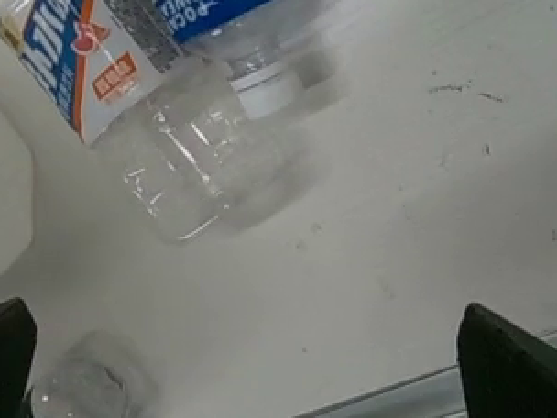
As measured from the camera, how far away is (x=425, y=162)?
362 millimetres

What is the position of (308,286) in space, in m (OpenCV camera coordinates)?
(0.017, 0.045, 0.411)

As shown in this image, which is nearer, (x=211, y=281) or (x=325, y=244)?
(x=325, y=244)

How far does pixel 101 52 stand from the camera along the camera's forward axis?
0.320 metres

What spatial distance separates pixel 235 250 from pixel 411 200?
10.6cm

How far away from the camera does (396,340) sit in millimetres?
407

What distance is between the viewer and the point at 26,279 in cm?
47.1

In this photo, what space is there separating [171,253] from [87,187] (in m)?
0.064

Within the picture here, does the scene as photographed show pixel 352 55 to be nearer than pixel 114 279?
Yes

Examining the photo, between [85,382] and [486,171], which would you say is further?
[85,382]

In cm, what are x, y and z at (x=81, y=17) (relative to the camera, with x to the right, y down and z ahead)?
(-8.7, -8.4, 31.7)

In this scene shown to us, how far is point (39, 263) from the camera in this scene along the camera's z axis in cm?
46.3

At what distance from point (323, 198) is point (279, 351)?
10.6 centimetres

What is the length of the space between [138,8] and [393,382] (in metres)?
0.250

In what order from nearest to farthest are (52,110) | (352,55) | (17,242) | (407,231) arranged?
(352,55) < (407,231) < (52,110) < (17,242)

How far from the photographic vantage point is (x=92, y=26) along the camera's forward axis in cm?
31.8

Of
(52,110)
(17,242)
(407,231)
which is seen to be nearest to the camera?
(407,231)

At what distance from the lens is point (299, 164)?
38.3 centimetres

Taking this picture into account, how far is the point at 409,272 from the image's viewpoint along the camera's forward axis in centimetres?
38.8

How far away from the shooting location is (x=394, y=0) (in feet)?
1.107

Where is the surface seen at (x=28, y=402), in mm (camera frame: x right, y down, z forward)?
(-157, 121, 444)

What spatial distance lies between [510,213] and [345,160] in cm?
8.7

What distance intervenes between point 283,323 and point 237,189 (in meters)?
0.087
